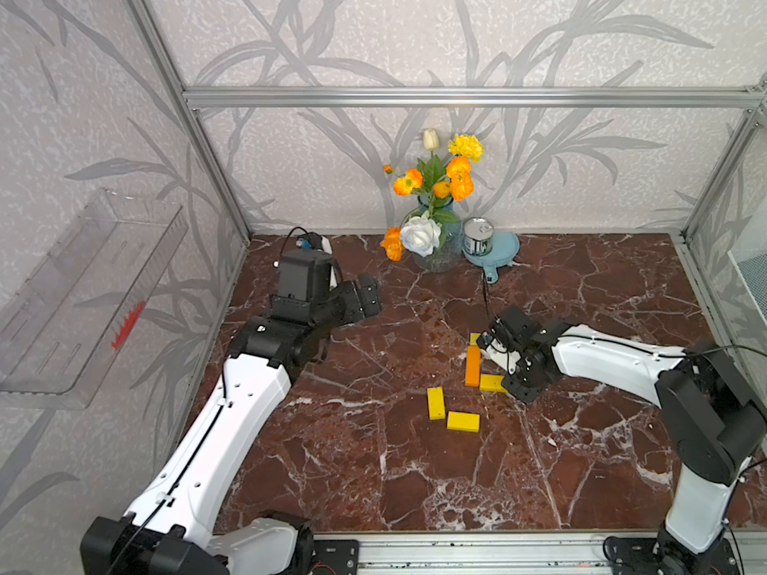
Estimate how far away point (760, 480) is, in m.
0.841
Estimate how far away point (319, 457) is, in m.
0.864
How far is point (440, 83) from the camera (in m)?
0.963
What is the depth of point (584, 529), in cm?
78.8
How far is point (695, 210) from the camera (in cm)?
120.5
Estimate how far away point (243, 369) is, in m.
0.504
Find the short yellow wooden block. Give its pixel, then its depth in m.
(457, 420), 0.903 m
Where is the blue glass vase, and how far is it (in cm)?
(434, 209), 101.6 cm
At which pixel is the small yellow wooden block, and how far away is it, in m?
(435, 395), 0.931 m
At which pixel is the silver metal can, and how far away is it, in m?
(478, 229), 1.163 m
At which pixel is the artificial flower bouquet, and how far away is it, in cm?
(446, 174), 78.6 cm
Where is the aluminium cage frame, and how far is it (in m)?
(201, 98), 0.951 m
